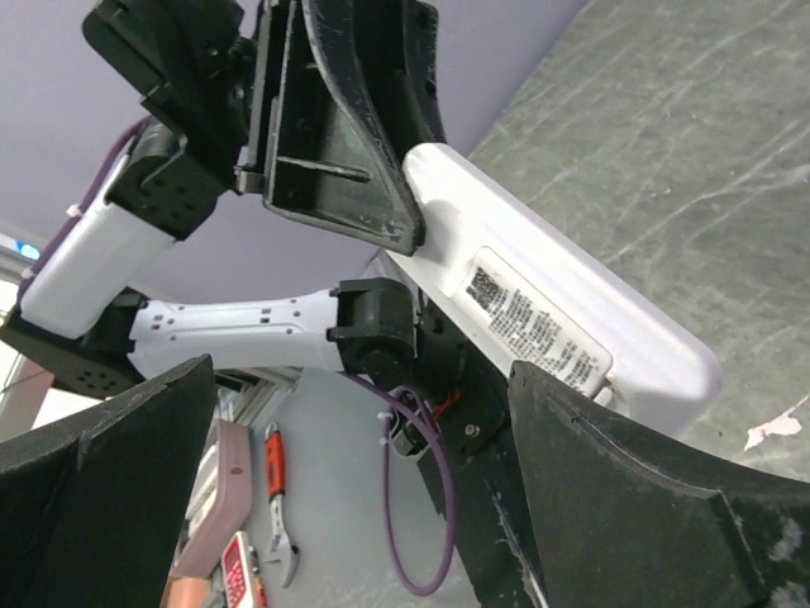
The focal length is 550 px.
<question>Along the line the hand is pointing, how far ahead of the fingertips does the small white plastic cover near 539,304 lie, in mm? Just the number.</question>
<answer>26</answer>
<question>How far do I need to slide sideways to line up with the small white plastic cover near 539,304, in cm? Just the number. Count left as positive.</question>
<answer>-5.4</answer>
